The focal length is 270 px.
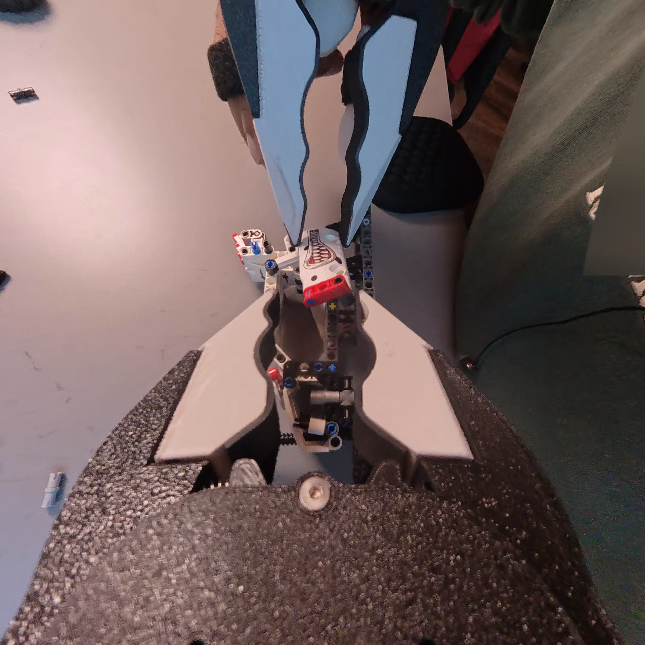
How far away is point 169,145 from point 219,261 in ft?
0.388

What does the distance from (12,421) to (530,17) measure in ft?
1.622

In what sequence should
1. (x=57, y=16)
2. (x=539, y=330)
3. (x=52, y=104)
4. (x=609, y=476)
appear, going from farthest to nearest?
(x=57, y=16)
(x=52, y=104)
(x=539, y=330)
(x=609, y=476)

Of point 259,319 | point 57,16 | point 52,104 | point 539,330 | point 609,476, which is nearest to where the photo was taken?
point 259,319

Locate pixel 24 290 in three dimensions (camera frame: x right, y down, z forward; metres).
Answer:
(-0.190, -0.020, 0.172)

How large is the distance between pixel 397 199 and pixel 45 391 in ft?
1.058

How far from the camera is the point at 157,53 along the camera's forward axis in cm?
26.2

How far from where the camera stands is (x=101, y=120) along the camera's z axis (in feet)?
0.733

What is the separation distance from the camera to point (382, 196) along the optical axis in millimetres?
285

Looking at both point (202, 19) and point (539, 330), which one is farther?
point (202, 19)

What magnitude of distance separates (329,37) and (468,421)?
0.179 meters

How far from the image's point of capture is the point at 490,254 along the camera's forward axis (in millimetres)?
234

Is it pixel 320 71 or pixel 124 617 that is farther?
pixel 320 71

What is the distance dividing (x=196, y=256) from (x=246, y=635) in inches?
8.67

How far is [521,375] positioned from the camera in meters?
0.201

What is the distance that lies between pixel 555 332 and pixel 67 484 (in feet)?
1.017

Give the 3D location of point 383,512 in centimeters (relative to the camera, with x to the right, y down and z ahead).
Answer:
(1.1, 3.5, 5.0)

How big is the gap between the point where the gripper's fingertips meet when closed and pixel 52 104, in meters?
0.272

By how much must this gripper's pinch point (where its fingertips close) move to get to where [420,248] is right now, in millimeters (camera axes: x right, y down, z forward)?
(106, -66, 142)

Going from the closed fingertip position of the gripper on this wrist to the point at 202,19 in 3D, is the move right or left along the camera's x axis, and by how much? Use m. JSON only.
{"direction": "left", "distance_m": 0.131}

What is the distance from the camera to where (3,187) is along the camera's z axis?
18.6 cm

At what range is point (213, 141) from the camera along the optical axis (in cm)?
25.2

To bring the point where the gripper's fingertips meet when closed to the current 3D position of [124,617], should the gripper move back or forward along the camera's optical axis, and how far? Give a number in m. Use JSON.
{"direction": "back", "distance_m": 0.114}

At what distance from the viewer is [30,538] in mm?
140

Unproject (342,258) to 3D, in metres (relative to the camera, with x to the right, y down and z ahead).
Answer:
(0.011, -0.036, 0.151)

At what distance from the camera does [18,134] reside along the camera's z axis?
0.654 ft
